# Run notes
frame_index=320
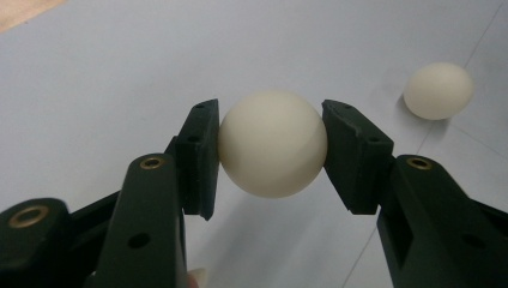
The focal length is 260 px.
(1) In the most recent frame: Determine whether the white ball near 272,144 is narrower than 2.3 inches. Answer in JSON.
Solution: {"result": true}
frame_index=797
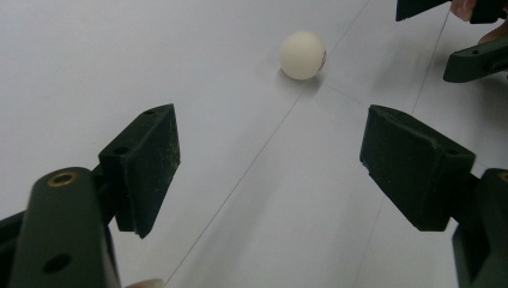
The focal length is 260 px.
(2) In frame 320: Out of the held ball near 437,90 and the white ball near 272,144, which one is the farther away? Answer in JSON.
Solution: {"result": "held ball"}
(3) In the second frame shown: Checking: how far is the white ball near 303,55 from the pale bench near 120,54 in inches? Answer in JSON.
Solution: {"result_in": 6.4}
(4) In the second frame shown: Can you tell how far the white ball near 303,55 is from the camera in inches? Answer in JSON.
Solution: {"result_in": 8.2}
